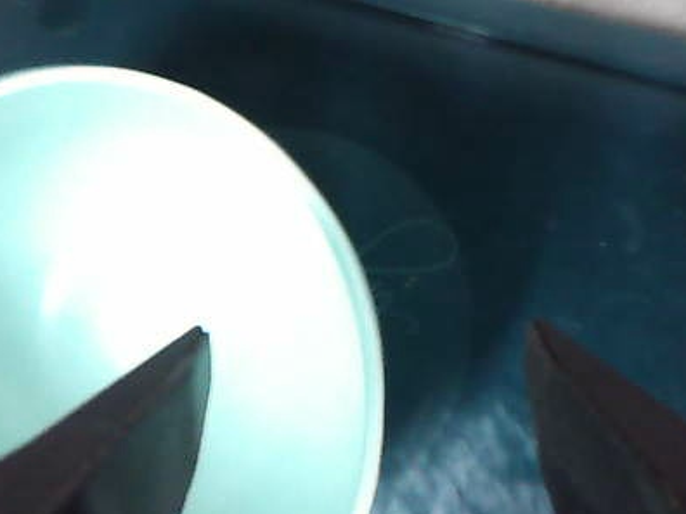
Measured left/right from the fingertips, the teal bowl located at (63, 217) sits 7.2cm left.
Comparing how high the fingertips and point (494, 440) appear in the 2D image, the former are higher.
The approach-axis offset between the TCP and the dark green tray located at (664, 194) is 5.5cm.
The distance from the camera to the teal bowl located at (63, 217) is 18.7cm.
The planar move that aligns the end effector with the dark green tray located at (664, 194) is 6.6cm right and 0.2cm up.
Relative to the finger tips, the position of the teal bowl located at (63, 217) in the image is higher.
